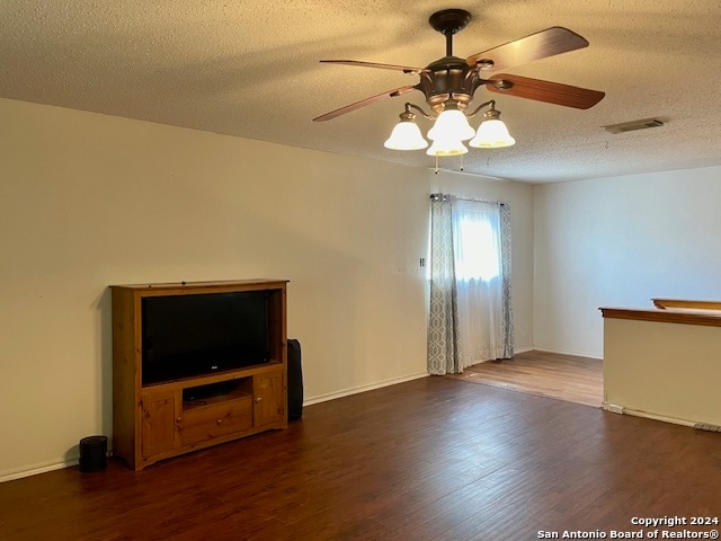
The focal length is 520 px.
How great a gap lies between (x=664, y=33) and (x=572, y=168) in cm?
365

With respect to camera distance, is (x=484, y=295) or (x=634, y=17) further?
(x=484, y=295)

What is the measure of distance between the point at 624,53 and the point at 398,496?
2538mm

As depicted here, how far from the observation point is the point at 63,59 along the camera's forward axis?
2.50 meters

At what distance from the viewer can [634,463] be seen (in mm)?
3264

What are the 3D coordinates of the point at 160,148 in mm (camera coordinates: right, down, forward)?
(-1455, -890, 3754)

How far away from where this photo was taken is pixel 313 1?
1954 millimetres

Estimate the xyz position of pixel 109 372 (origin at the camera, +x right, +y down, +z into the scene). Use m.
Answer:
(-1.71, 0.70, 3.52)

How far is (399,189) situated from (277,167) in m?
1.52

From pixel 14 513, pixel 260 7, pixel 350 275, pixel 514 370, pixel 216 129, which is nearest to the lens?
pixel 260 7

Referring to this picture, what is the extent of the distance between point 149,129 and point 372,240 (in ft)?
7.63

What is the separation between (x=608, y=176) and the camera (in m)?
6.34

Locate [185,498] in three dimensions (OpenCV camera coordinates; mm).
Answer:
(-964, 1255, 2838)

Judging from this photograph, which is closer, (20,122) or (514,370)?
(20,122)

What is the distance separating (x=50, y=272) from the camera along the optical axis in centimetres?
328

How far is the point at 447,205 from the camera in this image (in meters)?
5.80

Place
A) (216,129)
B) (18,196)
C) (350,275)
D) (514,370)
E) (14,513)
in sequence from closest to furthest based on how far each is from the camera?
(14,513) → (18,196) → (216,129) → (350,275) → (514,370)

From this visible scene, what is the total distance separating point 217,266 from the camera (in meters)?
4.07

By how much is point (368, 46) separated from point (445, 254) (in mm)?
3601

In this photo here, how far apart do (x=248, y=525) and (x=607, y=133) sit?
3.73 meters

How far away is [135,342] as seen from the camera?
10.6 feet

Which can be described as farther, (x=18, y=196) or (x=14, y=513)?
(x=18, y=196)

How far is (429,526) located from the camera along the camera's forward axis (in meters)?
2.52
